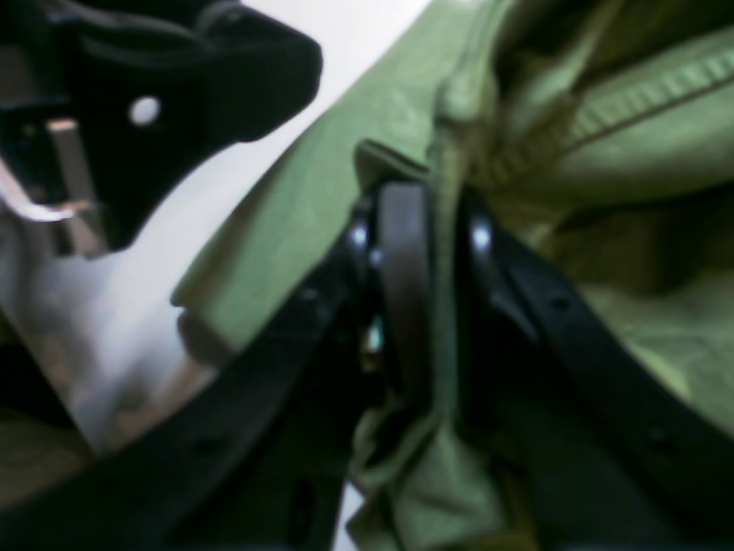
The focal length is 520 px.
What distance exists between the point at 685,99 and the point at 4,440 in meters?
1.021

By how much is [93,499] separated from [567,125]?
0.121 meters

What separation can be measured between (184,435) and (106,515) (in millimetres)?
11

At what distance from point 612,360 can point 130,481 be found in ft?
0.186

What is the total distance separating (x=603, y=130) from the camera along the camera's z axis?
0.124 m

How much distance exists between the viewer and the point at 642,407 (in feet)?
0.189

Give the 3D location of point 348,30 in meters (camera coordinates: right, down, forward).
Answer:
(-0.007, -0.100, 0.215)

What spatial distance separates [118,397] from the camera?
0.209m

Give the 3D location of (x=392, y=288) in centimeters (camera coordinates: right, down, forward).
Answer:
(0.5, 0.2, 9.0)

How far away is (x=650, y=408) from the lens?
5.7 cm

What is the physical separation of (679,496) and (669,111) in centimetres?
10.9

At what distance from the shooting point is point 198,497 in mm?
53

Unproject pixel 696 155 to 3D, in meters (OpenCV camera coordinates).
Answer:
(0.083, -0.030, 0.121)

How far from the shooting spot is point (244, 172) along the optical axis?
0.716 feet

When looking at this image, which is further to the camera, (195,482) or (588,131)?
(588,131)

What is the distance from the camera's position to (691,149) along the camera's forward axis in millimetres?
121

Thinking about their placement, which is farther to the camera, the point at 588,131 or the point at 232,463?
the point at 588,131

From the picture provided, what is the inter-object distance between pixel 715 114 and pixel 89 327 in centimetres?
22.3

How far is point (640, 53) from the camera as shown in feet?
0.412

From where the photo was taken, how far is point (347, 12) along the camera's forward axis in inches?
8.52
